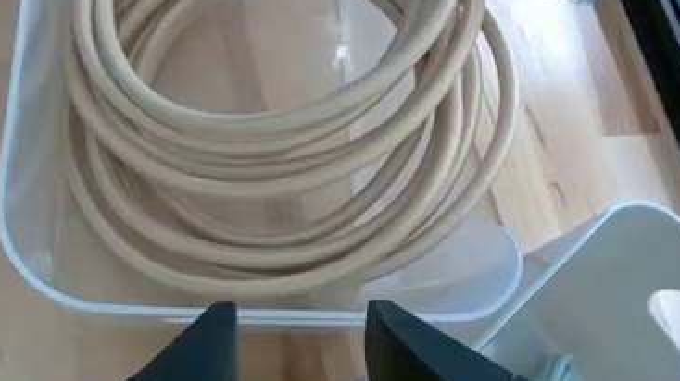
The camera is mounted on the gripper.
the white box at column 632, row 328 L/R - right
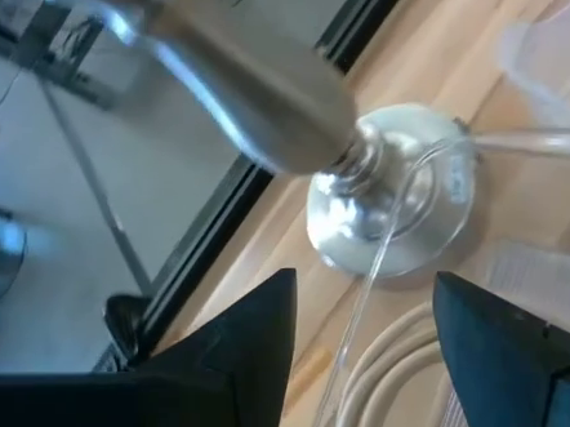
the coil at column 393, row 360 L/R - right
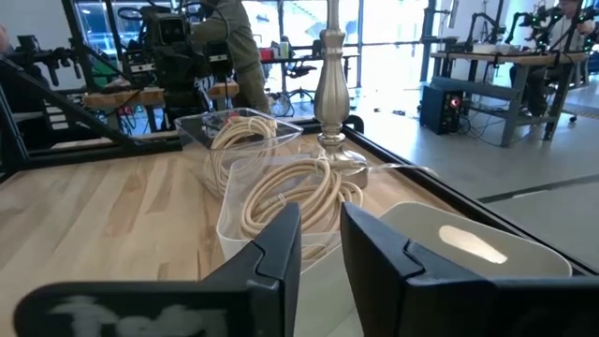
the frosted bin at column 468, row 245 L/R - right
